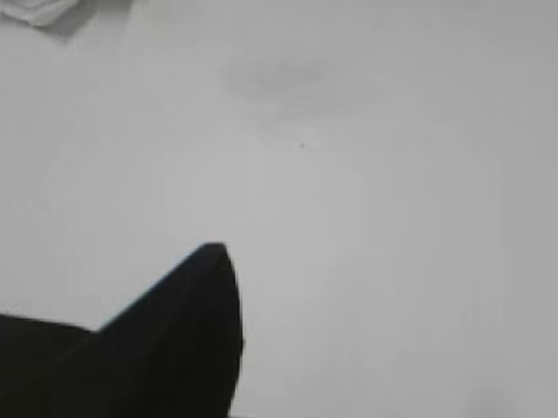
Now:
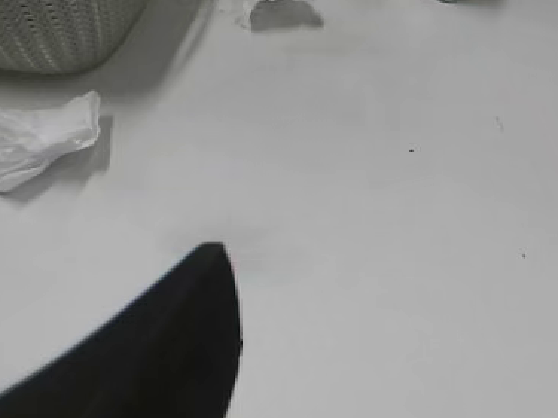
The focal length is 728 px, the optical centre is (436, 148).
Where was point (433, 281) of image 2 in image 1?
[531, 119]
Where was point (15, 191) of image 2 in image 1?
[54, 25]
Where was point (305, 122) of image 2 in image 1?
out of view
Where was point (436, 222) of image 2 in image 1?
[533, 46]
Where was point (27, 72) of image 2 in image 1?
out of view
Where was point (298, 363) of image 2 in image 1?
[384, 216]
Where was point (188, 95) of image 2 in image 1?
out of view
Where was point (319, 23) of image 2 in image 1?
out of view
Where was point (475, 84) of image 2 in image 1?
out of view
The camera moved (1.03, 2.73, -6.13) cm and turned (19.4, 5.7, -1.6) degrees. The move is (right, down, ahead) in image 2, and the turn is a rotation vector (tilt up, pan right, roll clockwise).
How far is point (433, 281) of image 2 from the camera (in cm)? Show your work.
Match in image 1: (531, 119)
Lens distortion: small
Corrected for the turn = (531, 119) rotated by (-19.4, -5.7, 1.6) degrees = (457, 373)
Shift in y = 373 - 281 = 92 px
Pixels from centre = 373 - 148 = 225 px
Depth = (focal length * move down - pixels from centre * move ahead) / shift = (728 * 2.73 - 225 * (-6.13)) / 92 = (1987.44 - (-1379.25)) / 92 = 3366.69 / 92 = 36.6 cm
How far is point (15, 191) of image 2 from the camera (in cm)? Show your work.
Match in image 1: (54, 25)
Lens distortion: small
Corrected for the turn = (54, 25) rotated by (-19.4, -5.7, 1.6) degrees = (-43, 262)
Shift in y = 262 - 191 = 71 px
Pixels from centre = 262 - 148 = 114 px
Depth = (focal length * move down - pixels from centre * move ahead) / shift = (728 * 2.73 - 114 * (-6.13)) / 71 = (1987.44 - (-698.82)) / 71 = 2686.26 / 71 = 37.8 cm
